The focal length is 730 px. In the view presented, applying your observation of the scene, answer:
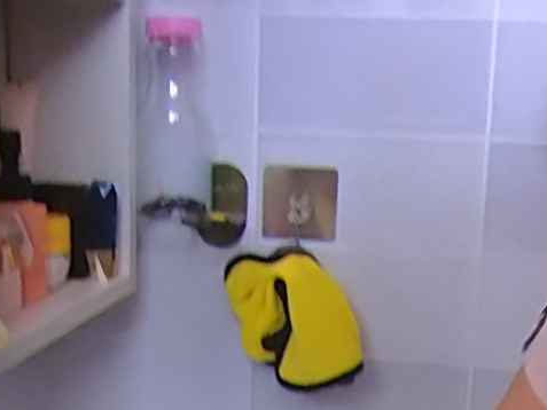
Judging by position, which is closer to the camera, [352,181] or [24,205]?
[24,205]

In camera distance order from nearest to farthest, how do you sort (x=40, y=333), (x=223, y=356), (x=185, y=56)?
(x=40, y=333) < (x=185, y=56) < (x=223, y=356)

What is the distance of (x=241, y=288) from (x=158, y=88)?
19.8 centimetres

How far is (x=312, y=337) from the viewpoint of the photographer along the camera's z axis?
614 mm

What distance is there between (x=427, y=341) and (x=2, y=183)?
0.390 m

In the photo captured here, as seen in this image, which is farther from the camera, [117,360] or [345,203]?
[117,360]

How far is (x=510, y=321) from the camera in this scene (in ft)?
2.163

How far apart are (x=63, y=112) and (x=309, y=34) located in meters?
0.254

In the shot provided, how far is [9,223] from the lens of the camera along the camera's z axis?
1.639 feet

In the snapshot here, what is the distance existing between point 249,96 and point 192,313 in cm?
24.6

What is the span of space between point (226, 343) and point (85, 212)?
266 mm

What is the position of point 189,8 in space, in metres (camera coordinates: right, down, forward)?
(-0.072, -0.170, 0.636)

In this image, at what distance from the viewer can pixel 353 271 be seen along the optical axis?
68.1 cm

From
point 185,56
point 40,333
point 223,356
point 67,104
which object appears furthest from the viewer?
point 223,356

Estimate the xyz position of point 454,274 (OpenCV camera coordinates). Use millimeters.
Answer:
(164, 63, 659)

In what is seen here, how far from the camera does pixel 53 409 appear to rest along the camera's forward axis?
0.722 m

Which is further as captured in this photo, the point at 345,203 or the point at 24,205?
the point at 345,203

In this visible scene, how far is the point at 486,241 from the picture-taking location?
0.652 metres

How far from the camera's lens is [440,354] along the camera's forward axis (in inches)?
26.46

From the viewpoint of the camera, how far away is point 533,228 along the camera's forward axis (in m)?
0.652

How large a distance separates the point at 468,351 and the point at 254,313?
0.655 feet

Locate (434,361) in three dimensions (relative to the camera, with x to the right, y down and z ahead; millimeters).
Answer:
(149, 145, 675)

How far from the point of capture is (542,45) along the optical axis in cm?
62.7
